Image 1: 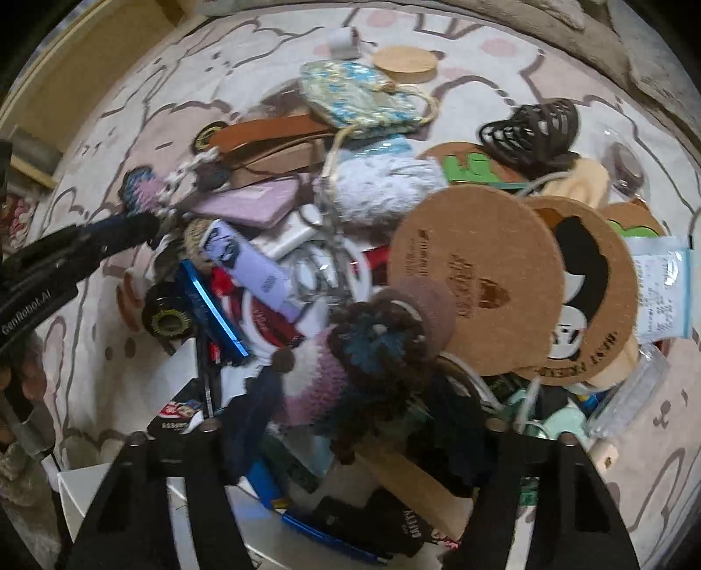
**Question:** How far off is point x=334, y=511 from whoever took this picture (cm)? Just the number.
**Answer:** 13.8

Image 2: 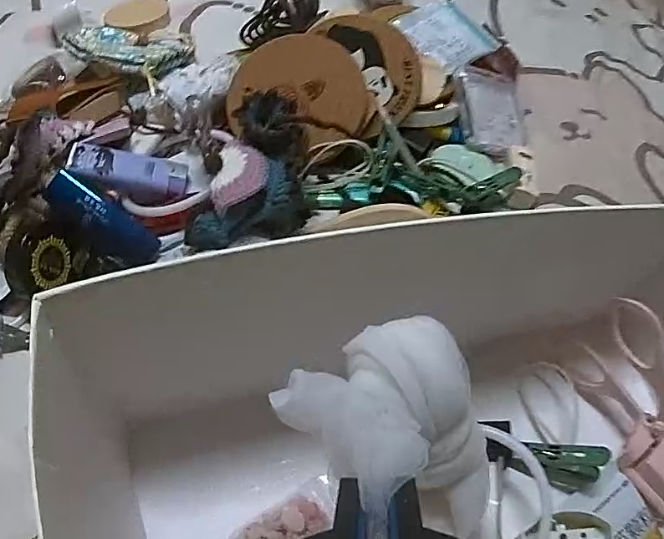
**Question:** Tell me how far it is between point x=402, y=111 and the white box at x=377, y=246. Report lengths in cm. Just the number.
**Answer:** 21.0

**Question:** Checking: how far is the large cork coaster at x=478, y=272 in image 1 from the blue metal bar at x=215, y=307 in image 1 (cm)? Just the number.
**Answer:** 15.3

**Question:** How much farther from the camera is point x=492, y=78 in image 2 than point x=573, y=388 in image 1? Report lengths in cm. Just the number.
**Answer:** 28.9

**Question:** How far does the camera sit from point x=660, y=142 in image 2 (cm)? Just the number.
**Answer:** 45.9

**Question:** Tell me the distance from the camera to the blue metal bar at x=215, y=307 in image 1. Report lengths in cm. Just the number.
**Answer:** 15.8

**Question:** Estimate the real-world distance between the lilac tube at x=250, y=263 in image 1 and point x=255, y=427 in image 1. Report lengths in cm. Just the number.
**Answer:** 9.8

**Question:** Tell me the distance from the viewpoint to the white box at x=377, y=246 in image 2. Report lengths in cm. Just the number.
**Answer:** 17.6

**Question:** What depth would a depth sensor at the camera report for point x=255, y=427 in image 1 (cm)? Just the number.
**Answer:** 8.3

